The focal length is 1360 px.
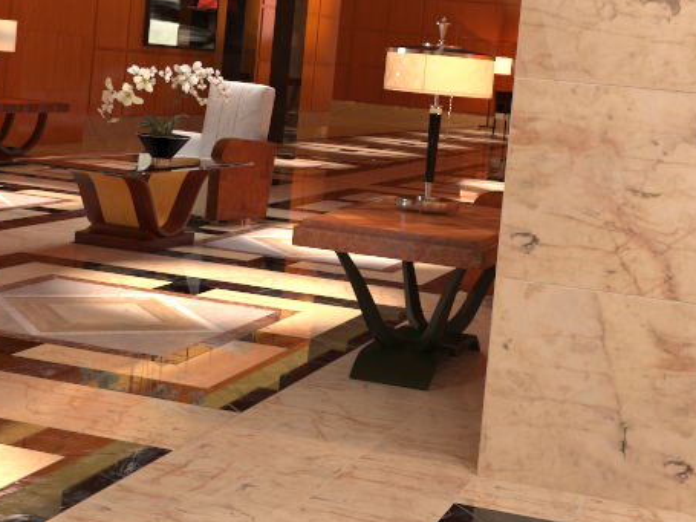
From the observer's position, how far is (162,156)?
319 inches

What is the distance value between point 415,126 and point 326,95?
3.80m

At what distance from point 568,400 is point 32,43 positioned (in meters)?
11.0

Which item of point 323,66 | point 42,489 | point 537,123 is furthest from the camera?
point 323,66

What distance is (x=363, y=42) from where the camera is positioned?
29701 mm

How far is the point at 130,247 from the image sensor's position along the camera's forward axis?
784 cm

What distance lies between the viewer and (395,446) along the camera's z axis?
172 inches

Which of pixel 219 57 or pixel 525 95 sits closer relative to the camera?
pixel 525 95

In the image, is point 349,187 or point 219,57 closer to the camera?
point 349,187

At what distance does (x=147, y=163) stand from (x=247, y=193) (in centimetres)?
149

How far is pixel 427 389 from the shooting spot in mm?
5137

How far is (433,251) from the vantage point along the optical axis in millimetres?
4853

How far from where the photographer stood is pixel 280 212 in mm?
10340

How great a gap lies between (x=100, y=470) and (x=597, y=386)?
144cm

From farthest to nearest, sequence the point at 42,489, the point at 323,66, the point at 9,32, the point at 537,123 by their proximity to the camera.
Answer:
1. the point at 323,66
2. the point at 9,32
3. the point at 537,123
4. the point at 42,489

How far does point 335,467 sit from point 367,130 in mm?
19216

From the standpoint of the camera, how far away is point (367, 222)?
16.7 ft

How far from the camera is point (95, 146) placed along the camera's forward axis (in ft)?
48.8

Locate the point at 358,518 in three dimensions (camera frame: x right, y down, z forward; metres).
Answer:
(0.03, 0.68, 3.69)

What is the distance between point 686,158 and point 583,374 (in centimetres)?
70

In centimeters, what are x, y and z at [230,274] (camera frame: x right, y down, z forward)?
(-63, 7, 732)

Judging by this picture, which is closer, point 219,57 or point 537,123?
point 537,123

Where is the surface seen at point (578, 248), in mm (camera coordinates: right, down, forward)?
(676, -36, 3963)
